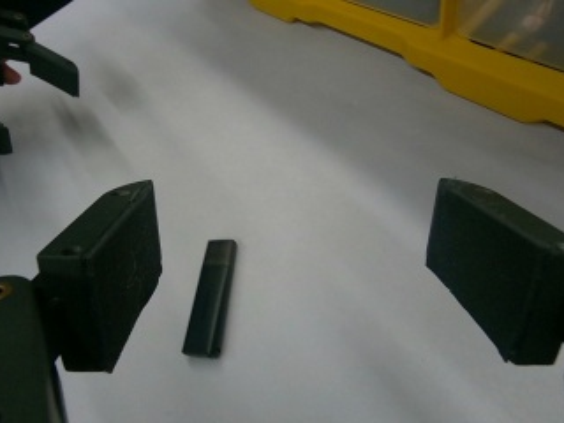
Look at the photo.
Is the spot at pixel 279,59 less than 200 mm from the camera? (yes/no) No
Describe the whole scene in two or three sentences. Two dark gripper jaws reach in from the left and right over a pale grey surface, with a small, dark, narrow object lying between them. A yellow-framed item with clear panels sits at the top right. Part of another dark device is visible at the top left.
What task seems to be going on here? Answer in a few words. Picking up a small dark object
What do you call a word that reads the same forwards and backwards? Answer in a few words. A palindrome
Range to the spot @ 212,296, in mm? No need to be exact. Around 188 mm.
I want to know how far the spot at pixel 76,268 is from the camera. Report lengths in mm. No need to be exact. Roughly 66 mm from the viewpoint.
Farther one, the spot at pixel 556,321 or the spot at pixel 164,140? I'd go with the spot at pixel 164,140.
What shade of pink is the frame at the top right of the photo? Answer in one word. Yellow
